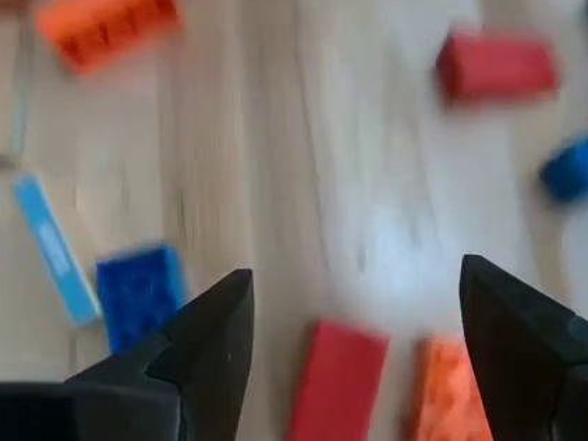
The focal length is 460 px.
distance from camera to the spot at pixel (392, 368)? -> The spot at pixel (392, 368) sits about 20.6 cm away.
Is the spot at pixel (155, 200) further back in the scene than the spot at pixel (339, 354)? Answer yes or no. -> Yes
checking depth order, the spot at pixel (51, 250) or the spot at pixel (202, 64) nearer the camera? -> That's the spot at pixel (51, 250).
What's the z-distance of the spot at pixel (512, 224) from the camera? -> Maybe 21.7 cm.
